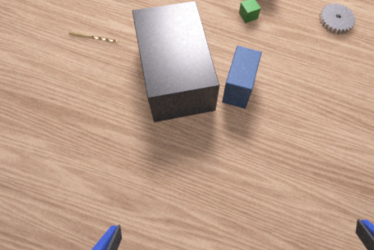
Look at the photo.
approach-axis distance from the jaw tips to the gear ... 33.6 cm
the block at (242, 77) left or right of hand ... Right
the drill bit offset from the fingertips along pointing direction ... 29.9 cm
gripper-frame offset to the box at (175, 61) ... 4.7 cm left, then 4.3 cm up, then 21.4 cm forward
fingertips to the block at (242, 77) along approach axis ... 22.0 cm
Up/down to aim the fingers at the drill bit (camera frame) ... Up
